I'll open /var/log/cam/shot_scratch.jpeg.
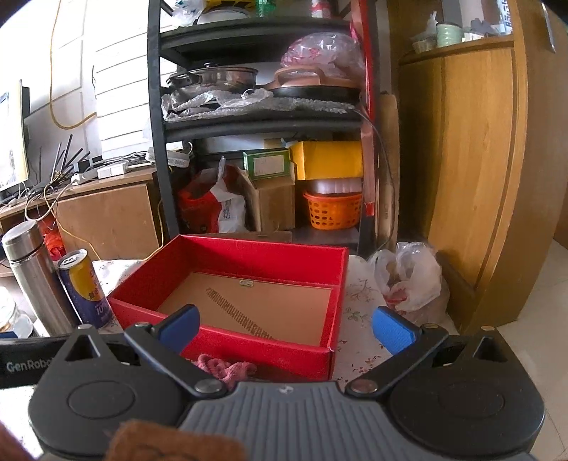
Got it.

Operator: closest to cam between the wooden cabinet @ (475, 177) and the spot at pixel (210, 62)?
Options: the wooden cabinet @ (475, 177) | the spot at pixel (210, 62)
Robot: the wooden cabinet @ (475, 177)
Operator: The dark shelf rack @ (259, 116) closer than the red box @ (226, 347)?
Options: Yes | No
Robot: No
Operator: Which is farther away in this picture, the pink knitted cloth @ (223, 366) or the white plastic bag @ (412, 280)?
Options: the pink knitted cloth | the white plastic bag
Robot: the white plastic bag
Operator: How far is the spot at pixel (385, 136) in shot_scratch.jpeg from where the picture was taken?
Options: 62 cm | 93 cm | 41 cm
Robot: 62 cm
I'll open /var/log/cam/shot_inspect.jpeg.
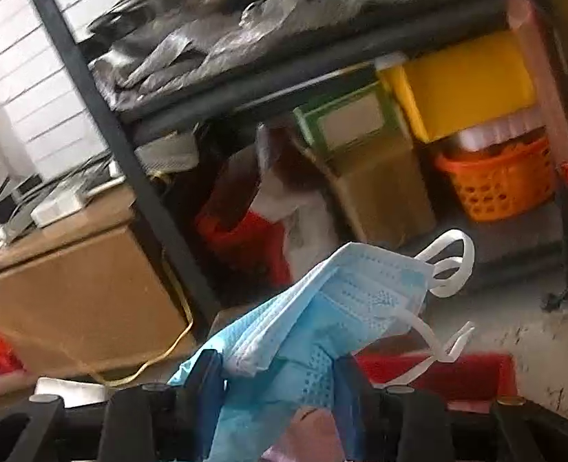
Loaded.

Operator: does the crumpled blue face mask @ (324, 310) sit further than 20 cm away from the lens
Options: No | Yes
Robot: No
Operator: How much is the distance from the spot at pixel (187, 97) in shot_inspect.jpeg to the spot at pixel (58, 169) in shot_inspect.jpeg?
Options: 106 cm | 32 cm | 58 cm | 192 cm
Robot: 58 cm
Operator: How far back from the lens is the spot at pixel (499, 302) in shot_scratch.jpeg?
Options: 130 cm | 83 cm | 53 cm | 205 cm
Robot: 53 cm
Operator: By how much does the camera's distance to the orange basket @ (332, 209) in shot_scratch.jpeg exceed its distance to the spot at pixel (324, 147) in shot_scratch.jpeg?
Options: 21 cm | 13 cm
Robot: 13 cm
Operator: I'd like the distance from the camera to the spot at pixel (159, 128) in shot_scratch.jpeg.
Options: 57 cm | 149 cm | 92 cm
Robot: 57 cm
